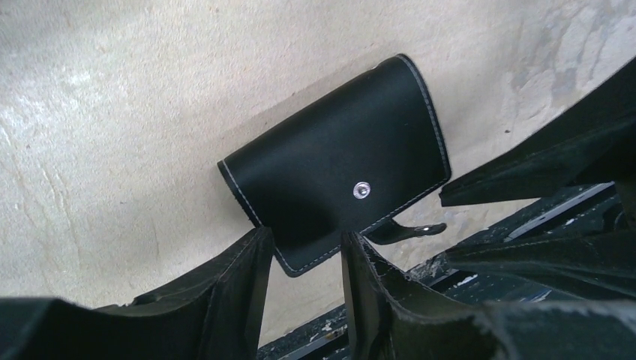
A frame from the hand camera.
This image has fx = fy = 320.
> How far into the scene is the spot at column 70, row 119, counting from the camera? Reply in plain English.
From where the picture was taken, the spot at column 70, row 119 is about 129 mm away.
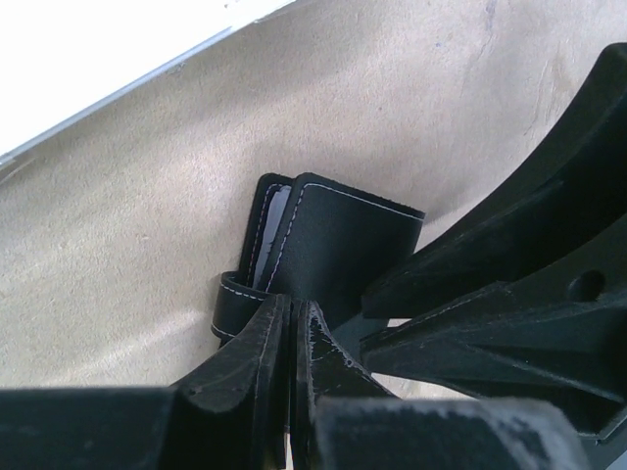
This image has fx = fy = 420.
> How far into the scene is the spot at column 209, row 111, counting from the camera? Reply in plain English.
From where the picture was taken, the spot at column 209, row 111 is about 153 mm away.
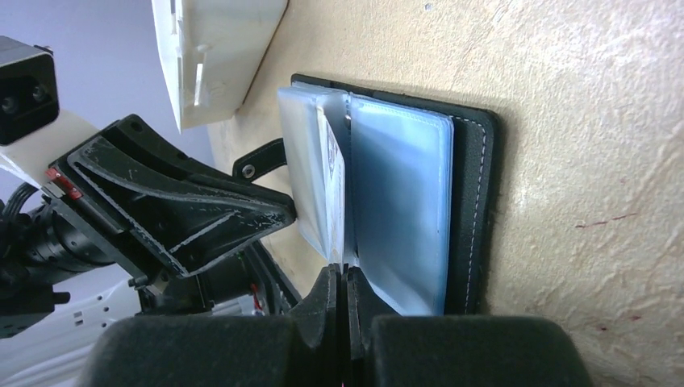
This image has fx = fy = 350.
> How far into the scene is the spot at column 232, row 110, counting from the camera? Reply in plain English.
From where the picture was taken, the spot at column 232, row 110 is about 364 mm away.
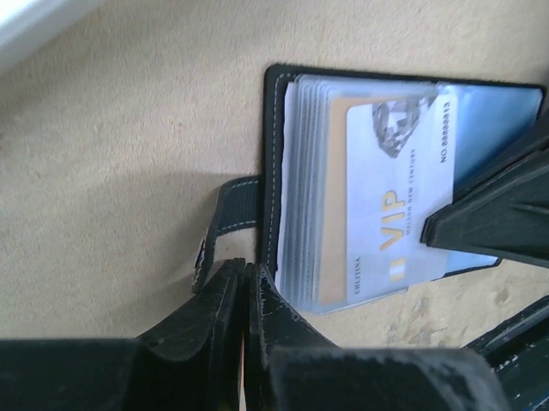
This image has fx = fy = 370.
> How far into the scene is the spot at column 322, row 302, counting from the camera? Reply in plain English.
From where the picture was taken, the spot at column 322, row 302 is about 158 mm away.
